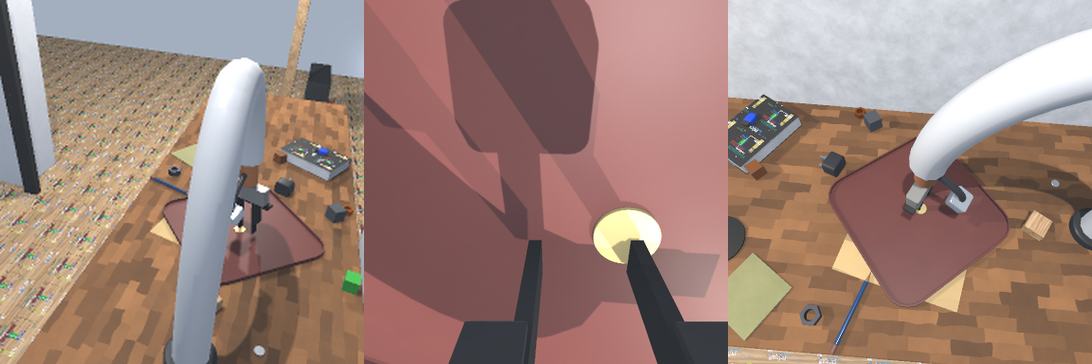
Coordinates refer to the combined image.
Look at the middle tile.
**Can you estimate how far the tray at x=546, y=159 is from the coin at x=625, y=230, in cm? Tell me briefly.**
The estimated distance from the tray at x=546, y=159 to the coin at x=625, y=230 is 4 centimetres.

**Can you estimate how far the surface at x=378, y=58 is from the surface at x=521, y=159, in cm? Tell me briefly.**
The estimated distance from the surface at x=378, y=58 to the surface at x=521, y=159 is 5 centimetres.

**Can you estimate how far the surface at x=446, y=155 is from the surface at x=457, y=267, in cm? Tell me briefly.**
The estimated distance from the surface at x=446, y=155 to the surface at x=457, y=267 is 5 centimetres.

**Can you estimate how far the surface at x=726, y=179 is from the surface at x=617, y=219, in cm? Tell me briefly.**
The estimated distance from the surface at x=726, y=179 to the surface at x=617, y=219 is 4 centimetres.

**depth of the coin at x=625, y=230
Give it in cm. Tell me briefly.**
From where the picture was taken, the coin at x=625, y=230 is about 9 centimetres away.

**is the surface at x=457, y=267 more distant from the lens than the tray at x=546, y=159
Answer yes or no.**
yes

